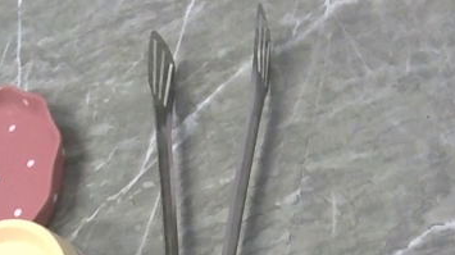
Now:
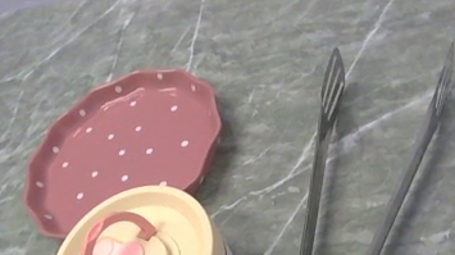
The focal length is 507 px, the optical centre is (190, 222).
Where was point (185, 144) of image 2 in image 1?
[31, 163]
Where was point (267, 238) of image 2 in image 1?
[133, 242]
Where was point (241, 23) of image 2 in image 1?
[62, 22]
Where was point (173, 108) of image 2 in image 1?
[11, 128]
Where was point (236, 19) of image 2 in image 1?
[56, 19]
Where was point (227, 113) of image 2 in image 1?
[68, 120]
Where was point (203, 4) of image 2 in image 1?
[20, 10]
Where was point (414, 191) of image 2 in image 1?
[261, 158]
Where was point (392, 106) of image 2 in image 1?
[224, 77]
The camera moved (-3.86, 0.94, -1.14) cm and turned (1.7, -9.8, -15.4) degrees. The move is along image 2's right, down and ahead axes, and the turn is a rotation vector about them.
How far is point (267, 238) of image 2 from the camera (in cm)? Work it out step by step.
Same point in image 1: (133, 242)
Lens distortion: small
With the camera's turn undone = (133, 242) rotated by (-1.7, 9.8, 15.4) degrees = (214, 253)
Parallax in x = 214 - 267 = -53 px
Pixels from centre = 214 - 190 = 24 px
Depth = (focal length * move right - pixels from centre * move ahead) / parallax = (507 * (-3.86) - 24 * (-1.14)) / (-53) = (-1957.02 - (-27.36)) / (-53) = -1929.66 / (-53) = 36.4 cm
